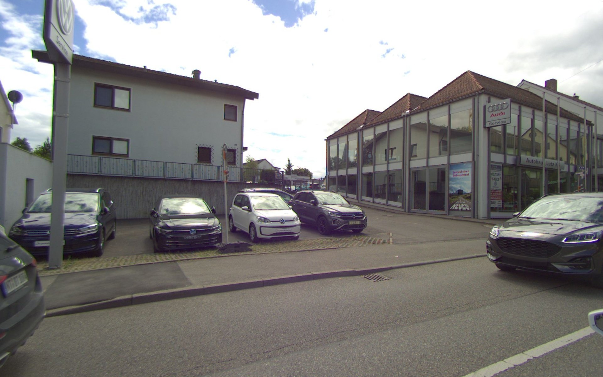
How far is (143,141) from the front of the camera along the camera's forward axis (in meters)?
18.3

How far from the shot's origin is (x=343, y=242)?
8.40 metres

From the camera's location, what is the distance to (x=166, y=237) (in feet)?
25.3

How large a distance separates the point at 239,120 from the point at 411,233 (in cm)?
1439

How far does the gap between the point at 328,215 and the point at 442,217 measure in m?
7.54

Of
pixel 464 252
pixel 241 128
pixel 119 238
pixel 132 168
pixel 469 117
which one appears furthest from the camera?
pixel 241 128

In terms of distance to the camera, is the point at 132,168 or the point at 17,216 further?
the point at 132,168

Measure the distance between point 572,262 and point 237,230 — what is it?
8.96 m

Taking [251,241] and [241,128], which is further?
[241,128]

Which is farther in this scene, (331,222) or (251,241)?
(331,222)

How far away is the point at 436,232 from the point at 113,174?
1544cm

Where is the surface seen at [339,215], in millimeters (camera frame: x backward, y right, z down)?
(-11066, 1299, 866)

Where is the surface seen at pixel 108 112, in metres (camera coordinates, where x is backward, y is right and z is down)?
(-17.43, -11.02, -4.25)

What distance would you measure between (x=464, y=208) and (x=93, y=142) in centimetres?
2087

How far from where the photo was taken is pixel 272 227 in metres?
9.57

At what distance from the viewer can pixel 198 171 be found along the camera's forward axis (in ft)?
64.7

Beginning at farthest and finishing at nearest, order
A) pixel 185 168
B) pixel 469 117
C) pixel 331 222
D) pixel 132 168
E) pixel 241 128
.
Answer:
pixel 241 128, pixel 185 168, pixel 132 168, pixel 469 117, pixel 331 222

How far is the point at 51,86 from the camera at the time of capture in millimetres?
6227

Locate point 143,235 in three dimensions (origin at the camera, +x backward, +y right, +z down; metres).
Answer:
(-9.92, -5.14, 1.38)

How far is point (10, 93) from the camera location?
2523 cm

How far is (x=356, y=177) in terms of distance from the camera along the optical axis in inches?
993

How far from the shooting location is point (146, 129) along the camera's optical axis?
1832 cm

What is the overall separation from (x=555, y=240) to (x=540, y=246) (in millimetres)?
219
